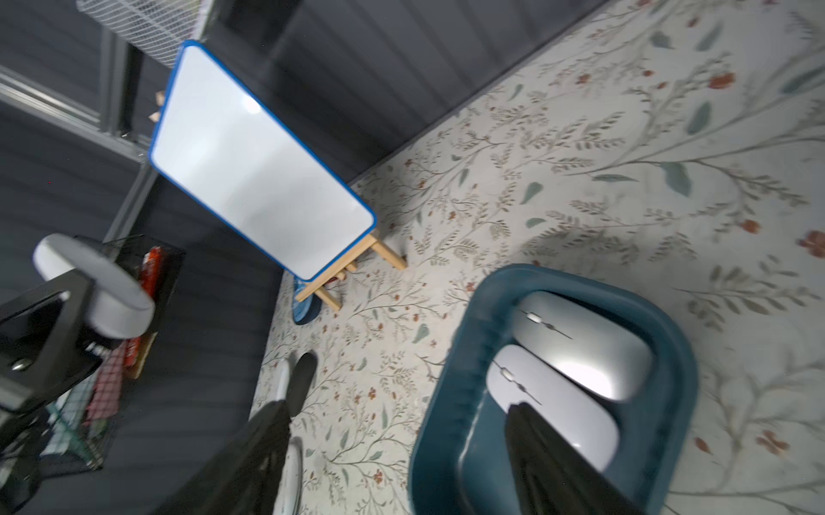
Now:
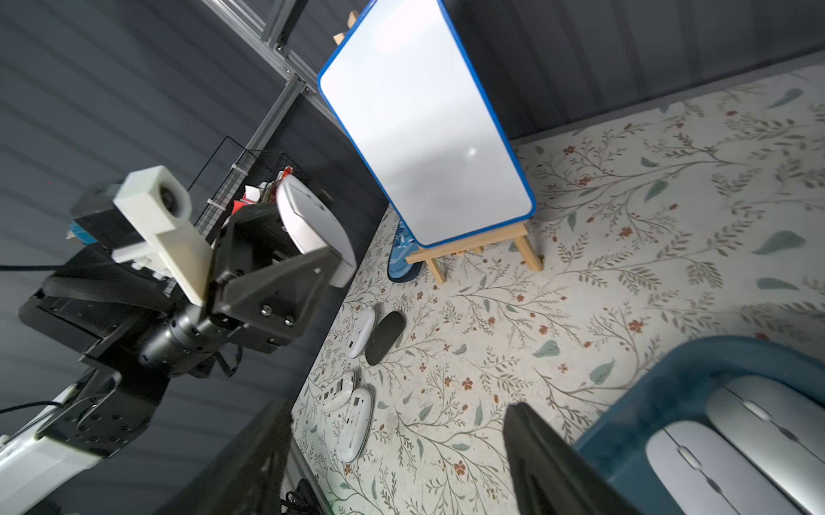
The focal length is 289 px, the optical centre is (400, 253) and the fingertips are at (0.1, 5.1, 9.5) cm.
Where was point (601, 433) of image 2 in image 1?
[448, 383]
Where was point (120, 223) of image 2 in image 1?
out of view
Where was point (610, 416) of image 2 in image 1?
[450, 365]
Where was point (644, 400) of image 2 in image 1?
[475, 342]
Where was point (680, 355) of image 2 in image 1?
[483, 295]
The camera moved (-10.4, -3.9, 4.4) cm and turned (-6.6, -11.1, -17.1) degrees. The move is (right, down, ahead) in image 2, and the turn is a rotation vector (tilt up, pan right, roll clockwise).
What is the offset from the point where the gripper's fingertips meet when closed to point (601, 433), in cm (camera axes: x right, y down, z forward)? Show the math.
Match in image 1: (448, 383)
Lens distortion: small
Corrected for the turn = (448, 383) rotated by (6.6, 11.1, 17.1) degrees = (467, 366)
Shift in x = 467 - 601 = -134 px
Pixels from centre = 467 - 400 = 67 px
Depth = (focal length * move right - pixels from centre * move ahead) / shift = (289 * (-10.4) - 67 * 4.4) / (-134) = (-3005.6 - 294.8) / (-134) = -3300.4 / (-134) = 24.6 cm
Right of the camera ~ 17.2 cm
Down from the camera ~ 14.4 cm
Offset = (right, down, depth) - fingertips = (17.2, 14.4, 24.6) - (0.1, 5.1, 9.5) = (17.1, 9.3, 15.1) cm
Between the fingers? no
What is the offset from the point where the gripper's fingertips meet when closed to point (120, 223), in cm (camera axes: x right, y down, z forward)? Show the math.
Match in image 1: out of view, so can't triangulate
Depth by eye ~ 16.3 cm
Right of the camera ~ -15.8 cm
Down from the camera ~ -1.5 cm
Offset = (right, down, depth) - fingertips = (-15.8, -1.5, 16.3) - (0.1, 5.1, 9.5) = (-15.9, -6.6, 6.8) cm
Between the fingers? no
